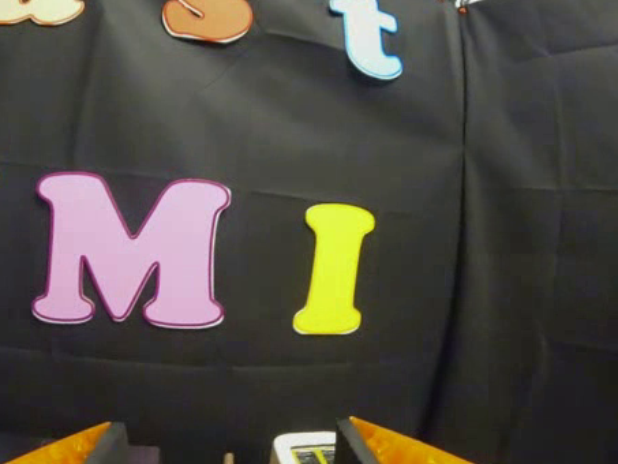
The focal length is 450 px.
Camera-to-black cloth wall at x=581, y=249 range? Use a full sentence.
The estimated depth of the black cloth wall at x=581, y=249 from the camera is 89.5 cm.

Along the viewing direction, how far away is the point at x=3, y=158? Use a full sentence.
The distance from the camera to the point at x=3, y=158 is 67.1 cm.

Need depth of the point at x=344, y=156 from the camera. Use a full sentence.
The image puts the point at x=344, y=156 at a depth of 98.3 cm.

Tell me the distance from the viewpoint to the point at x=90, y=157. Tell me briefly.
The depth of the point at x=90, y=157 is 74.9 cm.

What's the range from the camera to the point at x=513, y=448? Use a full sentence.
The point at x=513, y=448 has a depth from the camera of 93.0 cm.

The point at x=57, y=242 vs the point at x=218, y=134: is the first one farther from the camera?
No.

